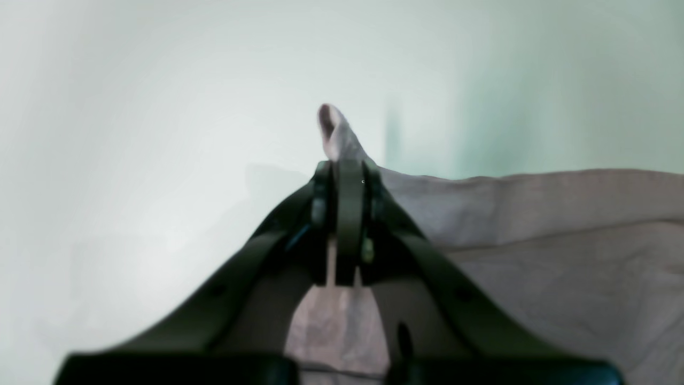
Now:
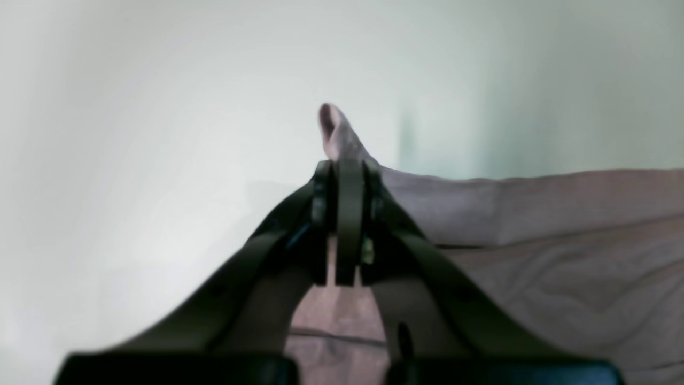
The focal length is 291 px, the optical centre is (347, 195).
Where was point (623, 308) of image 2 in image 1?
[632, 350]
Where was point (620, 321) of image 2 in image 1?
[627, 362]
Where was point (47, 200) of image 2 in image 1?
[24, 204]
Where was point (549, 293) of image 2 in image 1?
[561, 332]
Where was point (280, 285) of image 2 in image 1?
on the gripper
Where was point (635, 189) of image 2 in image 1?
[652, 228]
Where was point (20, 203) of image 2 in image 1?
out of view
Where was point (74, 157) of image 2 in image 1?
[57, 156]
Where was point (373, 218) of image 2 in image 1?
on the gripper
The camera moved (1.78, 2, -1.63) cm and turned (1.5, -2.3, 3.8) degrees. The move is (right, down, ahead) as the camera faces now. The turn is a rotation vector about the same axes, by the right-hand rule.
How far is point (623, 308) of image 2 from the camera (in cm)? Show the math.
Match in image 1: (632, 350)
Lens distortion: small
With the camera's turn undone = (632, 350) rotated by (-1.5, 2.3, -3.8) degrees = (671, 346)
Shift in x = 671 − 623 = 48 px
Pixels from centre = 671 − 347 = 324 px
Depth = (focal length × move right − pixels from centre × move ahead) / shift = (291 × 1.78 − 324 × (-1.63)) / 48 = (517.98 − (-528.12)) / 48 = 1046.1 / 48 = 21.8 cm
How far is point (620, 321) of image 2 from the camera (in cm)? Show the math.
Match in image 1: (627, 362)
Lens distortion: too large to triangulate
Depth ≈ 21.2 cm
